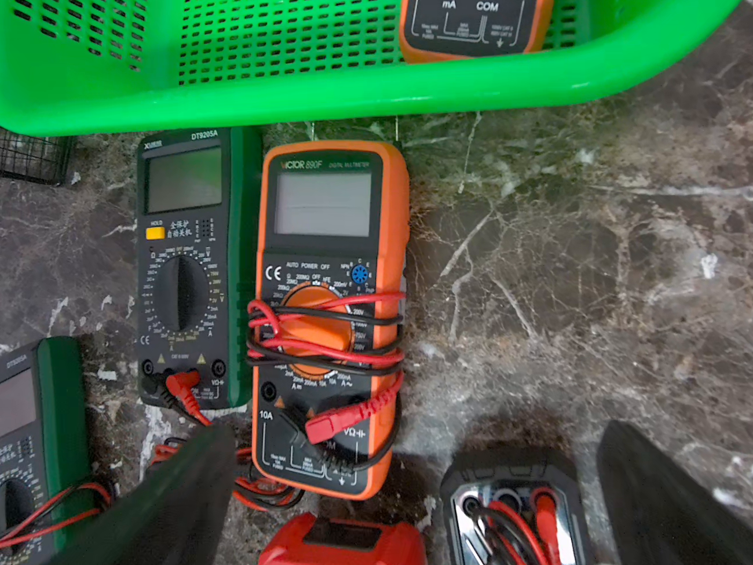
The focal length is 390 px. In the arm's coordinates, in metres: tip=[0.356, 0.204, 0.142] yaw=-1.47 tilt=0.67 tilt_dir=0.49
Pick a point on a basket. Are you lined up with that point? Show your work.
Basket: at (283, 108)
Going straight down, the gripper lands at: (482, 359)
Offset right in the image ≈ -0.062 m
Offset up in the image ≈ 0.101 m
Image right, in the arm's axes = (cos(yaw), sin(yaw)) = (cos(-1.47), sin(-1.47)) = (0.101, -0.995)
Image up, in the arm's axes = (-sin(yaw), cos(yaw)) = (0.995, 0.101)
Move = offset right × image right + offset up × image up = -0.062 × (0.101, -0.995) + 0.101 × (0.995, 0.101) = (0.094, 0.072) m
Target = tip + move = (0.356, 0.204) + (0.094, 0.072) = (0.450, 0.276) m
Length of the move = √(0.094² + 0.072²) = 0.118 m
Lined up (within 0.02 m)? 0.118 ≥ 0.02, so no
